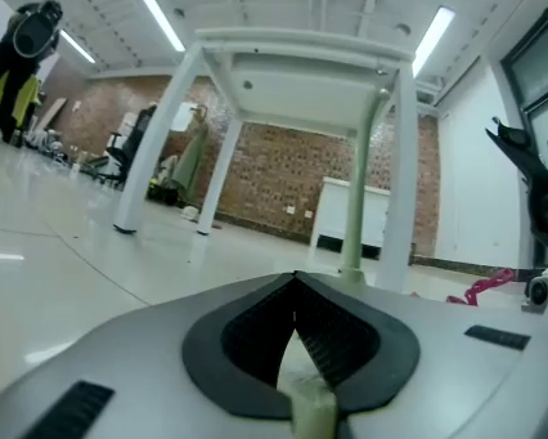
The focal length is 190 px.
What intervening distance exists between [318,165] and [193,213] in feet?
5.668

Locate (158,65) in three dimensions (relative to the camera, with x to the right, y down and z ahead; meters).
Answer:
(-2.711, -3.296, 3.169)

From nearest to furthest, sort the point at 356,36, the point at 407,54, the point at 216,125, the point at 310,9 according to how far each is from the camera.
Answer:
the point at 407,54, the point at 310,9, the point at 356,36, the point at 216,125

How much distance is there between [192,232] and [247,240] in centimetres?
46.4

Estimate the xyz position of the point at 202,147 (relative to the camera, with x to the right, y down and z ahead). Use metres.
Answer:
(-1.040, -0.995, 2.575)

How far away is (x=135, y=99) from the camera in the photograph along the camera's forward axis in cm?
315.6

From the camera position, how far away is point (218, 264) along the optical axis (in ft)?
1.909

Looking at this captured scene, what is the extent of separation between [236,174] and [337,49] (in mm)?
2420

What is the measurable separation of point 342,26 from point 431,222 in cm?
304.9

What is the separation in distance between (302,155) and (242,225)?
4.277ft

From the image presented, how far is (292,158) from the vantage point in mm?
2639

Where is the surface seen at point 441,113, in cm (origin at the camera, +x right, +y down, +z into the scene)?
(276.7, -160.0, 220.4)

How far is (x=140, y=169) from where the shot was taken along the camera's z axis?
19.97 inches

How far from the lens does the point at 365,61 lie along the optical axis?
42.8 centimetres

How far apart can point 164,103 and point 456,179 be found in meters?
3.178

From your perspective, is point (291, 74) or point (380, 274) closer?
point (380, 274)

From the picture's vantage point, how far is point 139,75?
3222 millimetres

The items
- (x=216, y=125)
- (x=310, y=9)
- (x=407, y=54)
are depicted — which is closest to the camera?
(x=407, y=54)

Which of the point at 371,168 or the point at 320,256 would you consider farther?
the point at 371,168

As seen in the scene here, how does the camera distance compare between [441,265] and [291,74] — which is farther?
[441,265]

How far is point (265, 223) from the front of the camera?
2628 mm

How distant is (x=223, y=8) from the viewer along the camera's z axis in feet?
5.758

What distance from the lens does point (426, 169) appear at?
2.360 m
